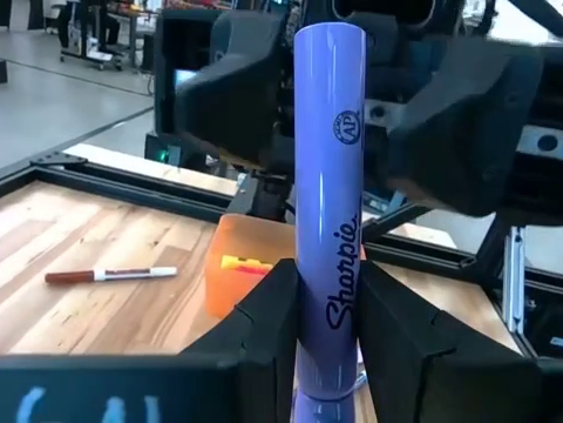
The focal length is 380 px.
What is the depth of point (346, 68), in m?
0.086
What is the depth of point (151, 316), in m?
0.396
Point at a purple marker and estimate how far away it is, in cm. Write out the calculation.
Location: (330, 200)
Edge pixels: (296, 222), (360, 222)
Span in pixels = 360 - 296 = 64 px
Physical span: about 1.6 cm
Depth = focal length * physical span / span in pixels = 380 * 1.6 / 64 = 9.5 cm
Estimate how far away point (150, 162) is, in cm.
73.8
